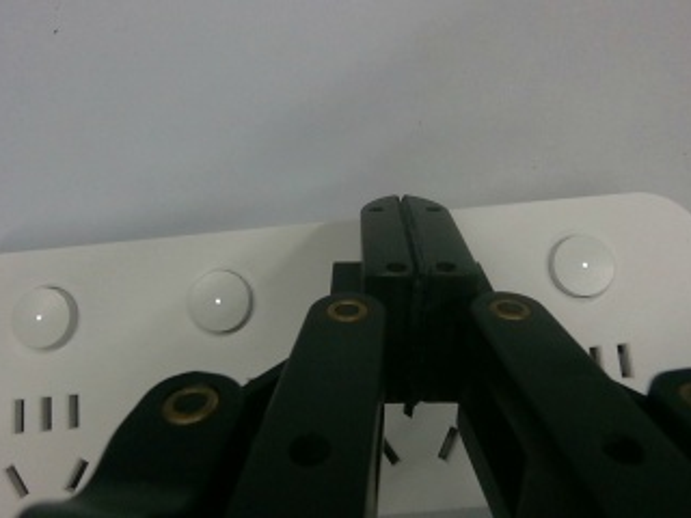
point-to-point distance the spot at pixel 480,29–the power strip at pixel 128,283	131 mm
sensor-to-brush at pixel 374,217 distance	no brush visible
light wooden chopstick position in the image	not in view
